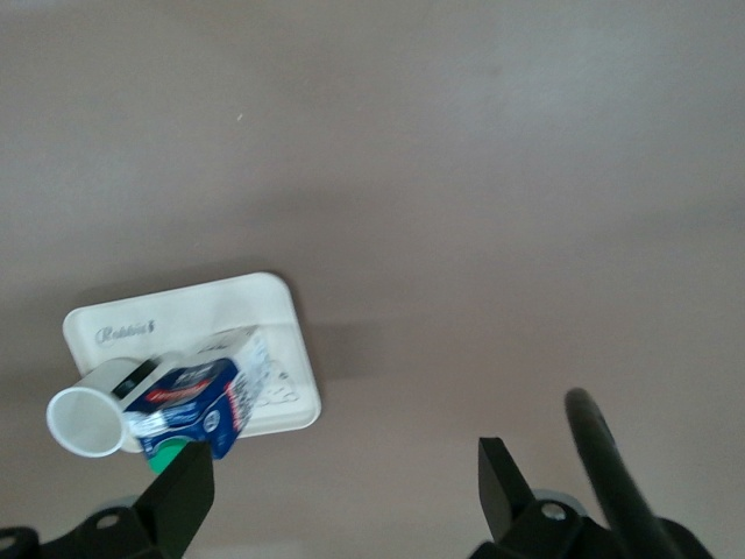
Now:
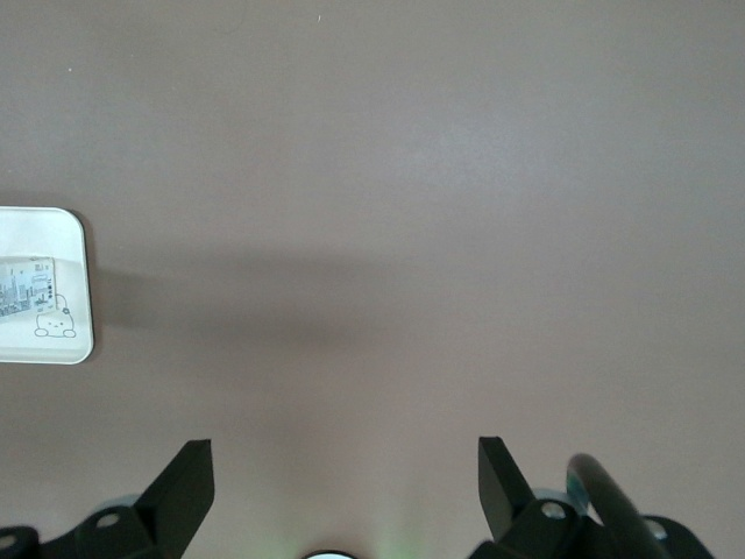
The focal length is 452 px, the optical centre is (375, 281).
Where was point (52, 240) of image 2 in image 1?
[257, 306]
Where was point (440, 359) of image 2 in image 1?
[706, 344]
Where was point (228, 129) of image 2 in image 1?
[432, 143]
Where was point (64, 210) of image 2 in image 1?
[264, 272]
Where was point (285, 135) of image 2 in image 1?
[500, 134]
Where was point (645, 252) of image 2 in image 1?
out of view
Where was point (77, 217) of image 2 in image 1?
[279, 276]
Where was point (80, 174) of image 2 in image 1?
[273, 230]
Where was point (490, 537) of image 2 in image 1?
on the gripper
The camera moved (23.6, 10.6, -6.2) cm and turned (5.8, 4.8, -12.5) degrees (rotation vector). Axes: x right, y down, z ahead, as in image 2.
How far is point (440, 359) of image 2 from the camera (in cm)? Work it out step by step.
In image 1: (706, 344)
Lens distortion: small
Corrected for the turn = (706, 344) rotated by (-5.8, -4.8, 12.5) degrees = (634, 451)
Parallax in x = 634 − 440 = 194 px
Pixels from centre = 634 − 375 = 259 px
Depth = (focal length × move right − pixels from centre × move ahead) ÷ parallax = (452 × 23.6 − 259 × (-6.2)) ÷ 194 = (10667.2 − (-1605.8)) ÷ 194 = 12273 ÷ 194 = 63.3 cm
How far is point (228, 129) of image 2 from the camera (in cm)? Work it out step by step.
In image 1: (432, 143)
Lens distortion: small
Corrected for the turn = (432, 143) rotated by (-5.8, -4.8, 12.5) degrees = (416, 203)
Parallax in x = 416 − 228 = 188 px
Pixels from centre = 416 − 375 = 41 px
Depth = (focal length × move right − pixels from centre × move ahead) ÷ parallax = (452 × 23.6 − 41 × (-6.2)) ÷ 188 = (10667.2 − (-254.2)) ÷ 188 = 10921.4 ÷ 188 = 58.1 cm
